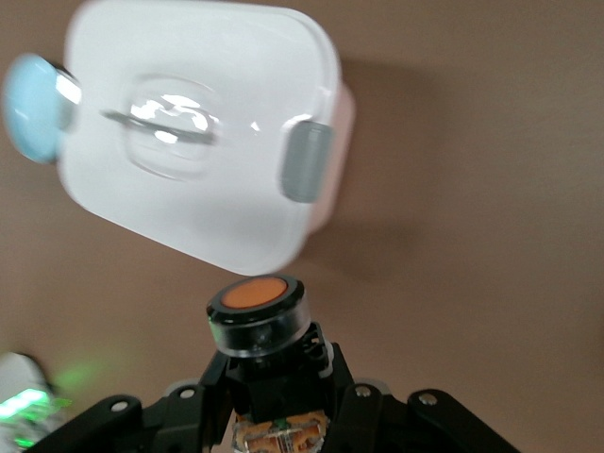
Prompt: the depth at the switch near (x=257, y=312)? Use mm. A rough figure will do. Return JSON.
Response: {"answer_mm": 120}

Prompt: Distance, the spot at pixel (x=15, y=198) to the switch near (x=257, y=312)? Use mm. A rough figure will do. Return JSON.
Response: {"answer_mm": 858}

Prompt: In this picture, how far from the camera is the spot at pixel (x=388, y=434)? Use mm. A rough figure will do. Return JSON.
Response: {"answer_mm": 103}

